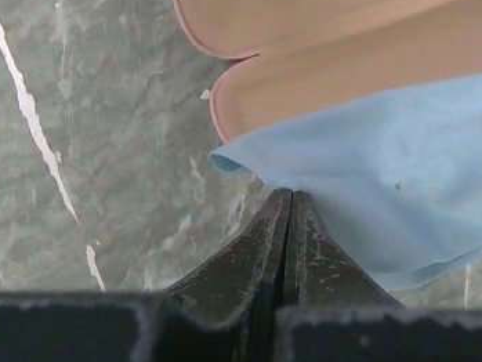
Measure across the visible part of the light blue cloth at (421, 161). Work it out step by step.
Actual span ≈ 6.0 cm
Endpoints: (403, 88), (448, 271)
Span in pixels = √((448 − 403)² + (271 − 88)²) = 188 px
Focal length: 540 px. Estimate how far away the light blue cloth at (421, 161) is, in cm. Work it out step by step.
Distance from the camera = focal length × actual span / span in pixels = 540 × 6.0 / 188 = 17.2 cm
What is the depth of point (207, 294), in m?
0.08
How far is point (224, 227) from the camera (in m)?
0.24
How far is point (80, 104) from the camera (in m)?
0.23
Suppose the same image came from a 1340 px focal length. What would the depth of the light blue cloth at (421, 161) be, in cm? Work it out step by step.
Distance from the camera = focal length × actual span / span in pixels = 1340 × 6.0 / 188 = 42.8 cm
